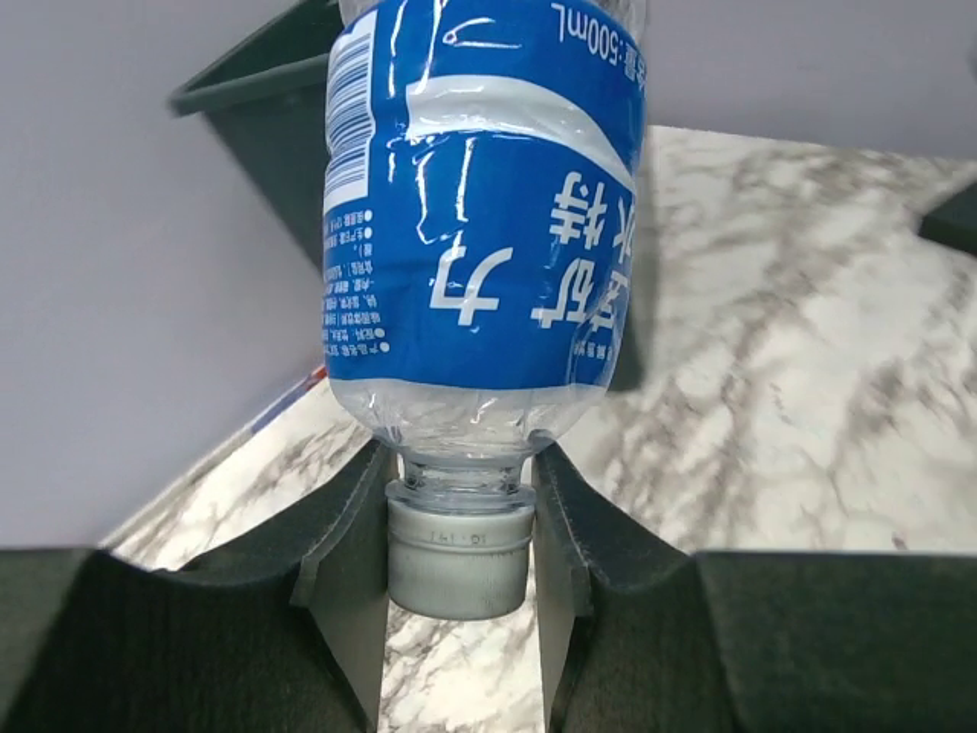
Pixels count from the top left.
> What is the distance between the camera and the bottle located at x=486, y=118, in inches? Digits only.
3.8
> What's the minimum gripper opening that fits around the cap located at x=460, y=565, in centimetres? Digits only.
2.6
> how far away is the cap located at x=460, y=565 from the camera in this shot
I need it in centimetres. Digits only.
10.8
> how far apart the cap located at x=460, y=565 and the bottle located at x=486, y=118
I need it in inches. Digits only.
3.0
